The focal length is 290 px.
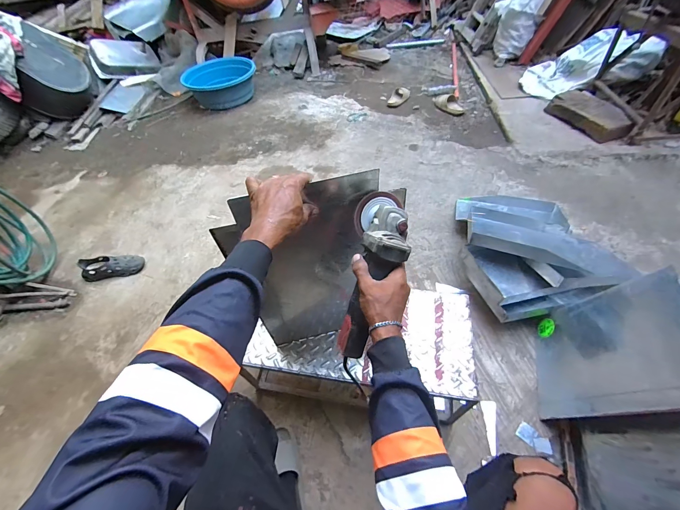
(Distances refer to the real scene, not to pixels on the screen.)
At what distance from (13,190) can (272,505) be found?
8.784 feet

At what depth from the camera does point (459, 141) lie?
6.368 feet

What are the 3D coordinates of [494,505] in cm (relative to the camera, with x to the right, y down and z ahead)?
(22.0, 35.7, 41.6)

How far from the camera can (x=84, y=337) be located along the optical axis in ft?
4.05

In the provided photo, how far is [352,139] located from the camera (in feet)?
6.80

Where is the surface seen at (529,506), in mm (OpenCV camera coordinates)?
(261, 348, 403)

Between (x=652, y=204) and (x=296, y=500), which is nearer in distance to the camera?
(x=296, y=500)

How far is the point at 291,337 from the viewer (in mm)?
837

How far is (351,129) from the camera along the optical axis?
215.4cm

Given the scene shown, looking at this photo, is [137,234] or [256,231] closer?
[256,231]

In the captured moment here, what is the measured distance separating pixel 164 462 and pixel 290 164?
1849 mm

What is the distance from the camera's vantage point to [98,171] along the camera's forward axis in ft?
6.89

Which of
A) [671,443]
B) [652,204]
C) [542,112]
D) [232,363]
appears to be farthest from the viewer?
[542,112]

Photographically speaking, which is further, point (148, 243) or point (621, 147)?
point (621, 147)

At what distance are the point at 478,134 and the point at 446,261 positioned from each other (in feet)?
3.74

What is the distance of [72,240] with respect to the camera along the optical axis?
5.410 ft

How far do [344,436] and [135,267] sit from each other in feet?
4.14

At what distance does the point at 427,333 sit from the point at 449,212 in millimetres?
895

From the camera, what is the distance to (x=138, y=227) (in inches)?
66.22

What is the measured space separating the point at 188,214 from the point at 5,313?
0.88 meters

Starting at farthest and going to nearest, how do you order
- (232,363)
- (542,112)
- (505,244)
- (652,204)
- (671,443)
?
1. (542,112)
2. (652,204)
3. (505,244)
4. (671,443)
5. (232,363)

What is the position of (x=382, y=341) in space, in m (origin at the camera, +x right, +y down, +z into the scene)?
(0.061, 0.126, 0.424)

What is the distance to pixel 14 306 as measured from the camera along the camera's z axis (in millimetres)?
1314
